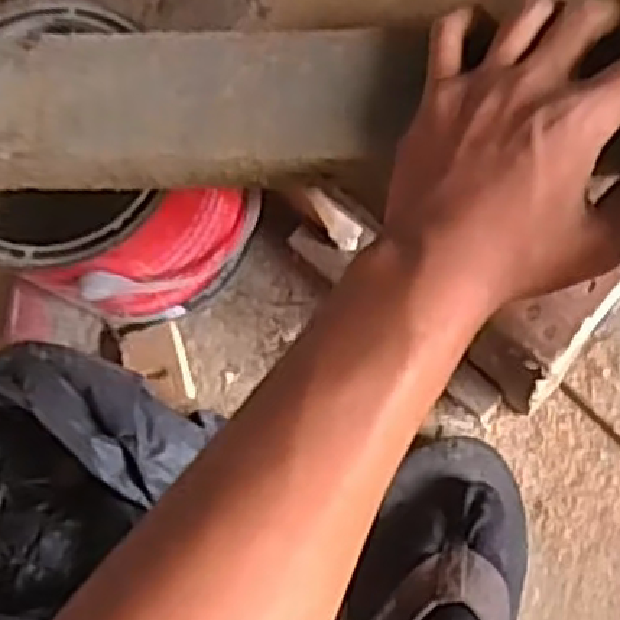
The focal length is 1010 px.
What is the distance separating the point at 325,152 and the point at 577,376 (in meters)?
0.290

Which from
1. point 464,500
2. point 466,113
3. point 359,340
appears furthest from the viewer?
point 464,500

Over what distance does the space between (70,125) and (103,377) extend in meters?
0.152

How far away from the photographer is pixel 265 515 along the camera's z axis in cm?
30.3

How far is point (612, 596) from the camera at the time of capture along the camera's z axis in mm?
621

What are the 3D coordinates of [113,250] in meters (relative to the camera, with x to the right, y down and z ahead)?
(-0.103, -0.031, 0.567)

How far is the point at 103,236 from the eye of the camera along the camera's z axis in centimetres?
56.0

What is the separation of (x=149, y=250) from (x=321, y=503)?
0.308m

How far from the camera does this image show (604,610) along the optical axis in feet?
2.033

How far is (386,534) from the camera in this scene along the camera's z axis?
0.604 m

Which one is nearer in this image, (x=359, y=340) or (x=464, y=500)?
(x=359, y=340)

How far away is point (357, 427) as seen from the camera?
1.080ft

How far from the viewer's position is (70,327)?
71.6 cm

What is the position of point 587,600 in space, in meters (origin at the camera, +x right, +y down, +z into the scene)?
(0.177, 0.186, 0.623)

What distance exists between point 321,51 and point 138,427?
0.226 metres

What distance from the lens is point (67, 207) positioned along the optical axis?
0.697 meters

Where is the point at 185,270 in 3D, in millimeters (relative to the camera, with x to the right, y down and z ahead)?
(-74, -23, 641)

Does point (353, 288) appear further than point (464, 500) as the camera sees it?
No

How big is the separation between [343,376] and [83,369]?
252mm

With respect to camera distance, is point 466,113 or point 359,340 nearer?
point 359,340

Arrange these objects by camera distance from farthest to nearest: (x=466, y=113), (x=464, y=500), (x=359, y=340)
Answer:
(x=464, y=500), (x=466, y=113), (x=359, y=340)

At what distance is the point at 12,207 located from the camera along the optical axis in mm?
679

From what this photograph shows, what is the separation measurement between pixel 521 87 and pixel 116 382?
280 millimetres
